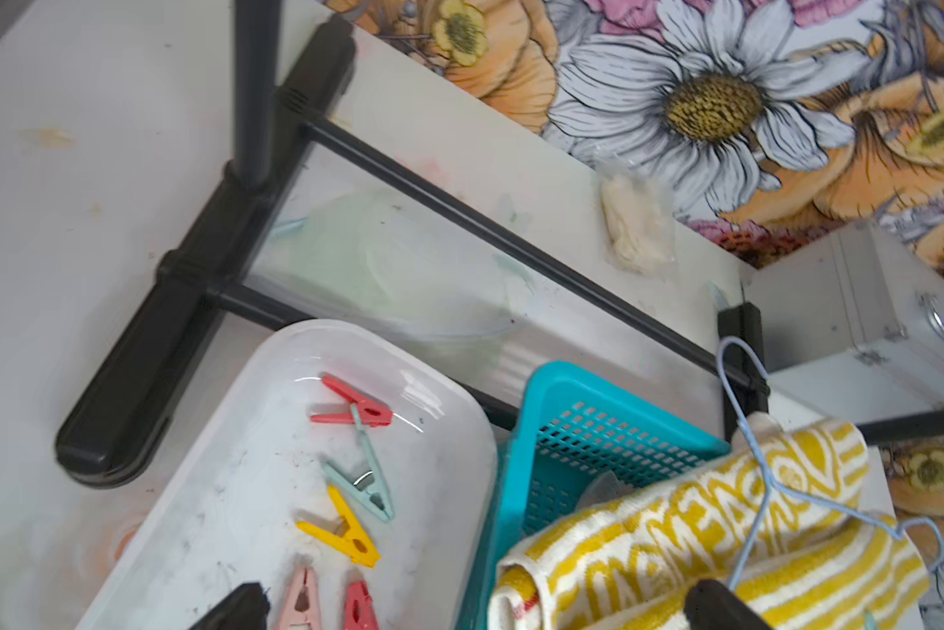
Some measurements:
The white tray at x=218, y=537: nearer than 0.1 m to the end effector's fingertips?

nope

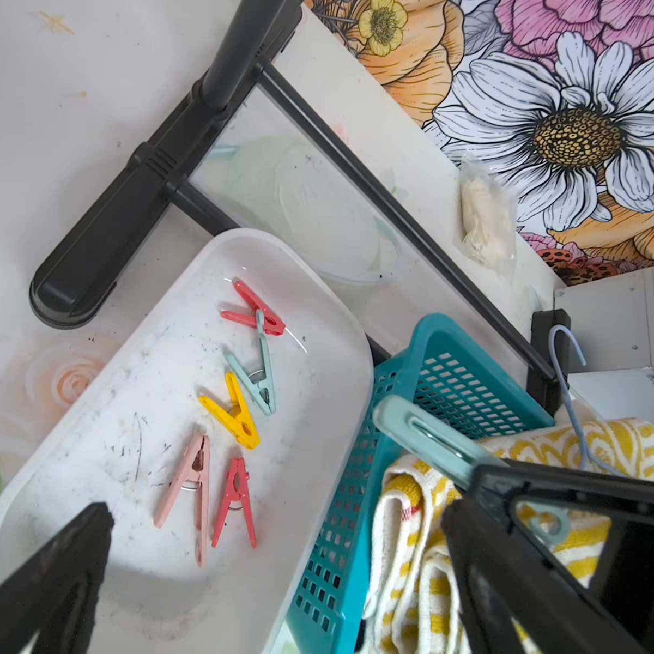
The yellow-striped towel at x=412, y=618: nearer than 0.1 m to the end effector's fingertips?

nope

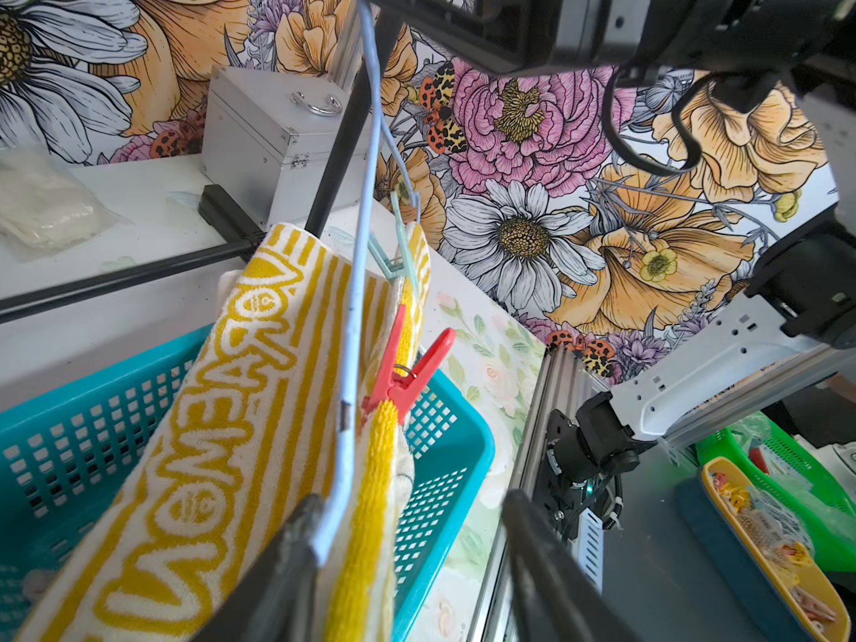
The yellow-striped towel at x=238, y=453: nearer than 0.3 m to the end effector's fingertips?

yep

